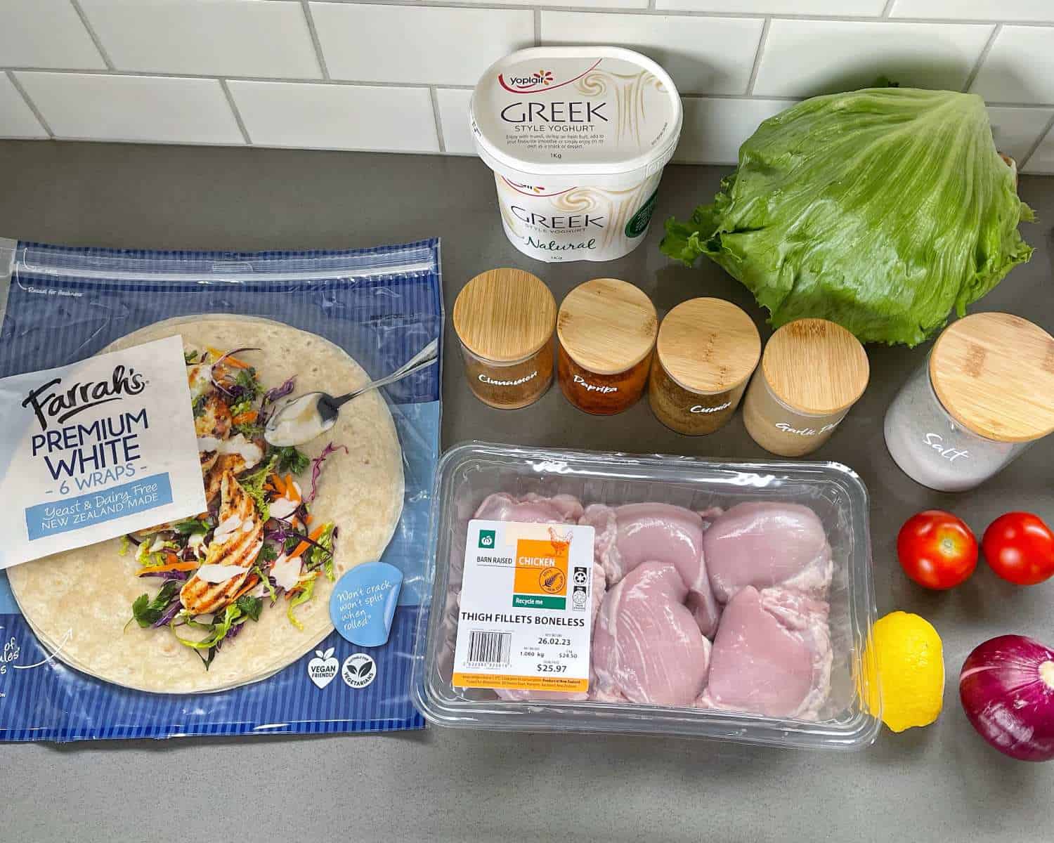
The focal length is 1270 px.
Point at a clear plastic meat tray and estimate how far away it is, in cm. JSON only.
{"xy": [674, 490], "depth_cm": 76.3}
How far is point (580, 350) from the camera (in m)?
0.74
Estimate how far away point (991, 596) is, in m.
0.76
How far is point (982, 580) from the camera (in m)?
0.77
